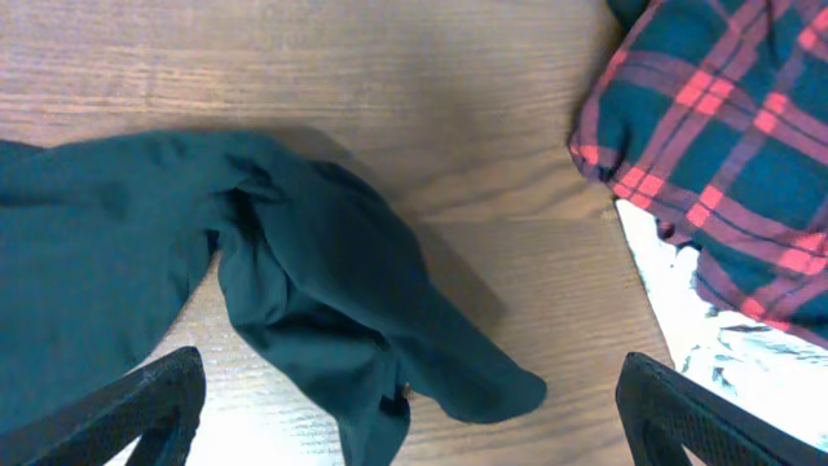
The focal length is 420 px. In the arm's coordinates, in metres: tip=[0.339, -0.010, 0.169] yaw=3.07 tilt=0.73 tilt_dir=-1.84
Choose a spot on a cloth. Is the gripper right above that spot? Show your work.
Cloth: pixel (124, 206)
Spot straight below the gripper: (362, 366)
Error right in the image ≈ -0.149 m
Error up in the image ≈ 0.092 m
Image right, in the arm's axes = (cos(yaw), sin(yaw)) = (cos(3.07), sin(3.07)) = (-0.997, 0.072)
Image up, in the arm's axes = (-sin(yaw), cos(yaw)) = (-0.072, -0.997)
Move = error right * image right + error up * image up = -0.149 * (-0.997, 0.072) + 0.092 * (-0.072, -0.997) = (0.142, -0.102) m
Target = tip + move = (0.339, -0.010) + (0.142, -0.102) = (0.481, -0.112) m
Length of the move = sqrt(0.142^2 + (-0.102)^2) = 0.175 m
Lined up (within 0.02 m)? 0.175 >= 0.02, so no
